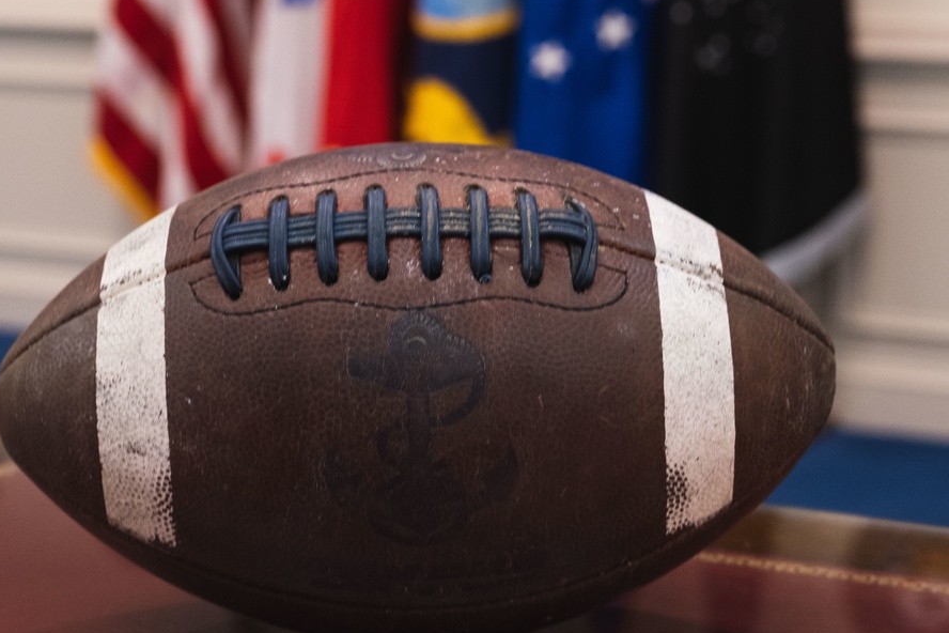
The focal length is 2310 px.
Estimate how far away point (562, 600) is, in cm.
75.2
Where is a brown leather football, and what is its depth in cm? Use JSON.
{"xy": [416, 392], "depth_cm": 71.8}
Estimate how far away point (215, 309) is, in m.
0.736
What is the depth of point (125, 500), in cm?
74.7
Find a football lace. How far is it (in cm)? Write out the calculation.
Pixel: (403, 225)
Edges: (211, 241), (595, 232)
Size in the image = √((595 - 211)² + (241 - 232)²) = 384 px
Actual size ≈ 12.3 cm
Distance = focal length · actual size / size in the image = 2310 · 12.3 / 384 = 74.0 cm
